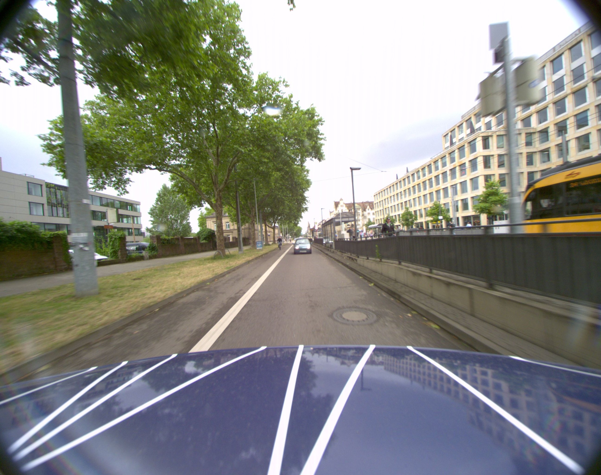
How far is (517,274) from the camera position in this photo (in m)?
2.67

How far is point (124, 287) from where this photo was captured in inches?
321

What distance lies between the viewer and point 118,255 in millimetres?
17996

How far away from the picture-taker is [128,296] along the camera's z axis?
649cm

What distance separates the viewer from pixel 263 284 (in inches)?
306

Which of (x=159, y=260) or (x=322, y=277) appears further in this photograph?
(x=159, y=260)

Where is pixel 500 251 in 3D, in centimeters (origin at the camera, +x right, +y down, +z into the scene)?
(268, 16, 285)

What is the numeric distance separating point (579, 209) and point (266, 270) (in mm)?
13567

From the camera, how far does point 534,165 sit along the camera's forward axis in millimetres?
40787

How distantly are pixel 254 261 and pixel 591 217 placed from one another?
16024mm

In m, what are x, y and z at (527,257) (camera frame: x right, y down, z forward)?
(2.71, 0.21, 2.53)

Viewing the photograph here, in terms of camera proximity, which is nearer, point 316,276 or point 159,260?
point 316,276

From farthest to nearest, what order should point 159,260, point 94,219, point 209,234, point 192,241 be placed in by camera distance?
point 94,219 → point 209,234 → point 192,241 → point 159,260

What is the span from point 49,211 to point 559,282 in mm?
66763

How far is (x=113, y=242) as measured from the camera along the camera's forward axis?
17.8m

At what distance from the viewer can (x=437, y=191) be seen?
54152mm

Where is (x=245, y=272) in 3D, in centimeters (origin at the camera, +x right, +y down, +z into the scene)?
(-283, 163, 1065)

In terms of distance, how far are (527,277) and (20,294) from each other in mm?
14390

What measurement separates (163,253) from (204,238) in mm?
11992

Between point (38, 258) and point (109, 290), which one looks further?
point (38, 258)

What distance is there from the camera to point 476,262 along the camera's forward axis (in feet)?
10.7

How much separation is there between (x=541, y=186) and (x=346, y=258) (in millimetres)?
9053

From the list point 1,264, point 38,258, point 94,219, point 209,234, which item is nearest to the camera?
point 1,264
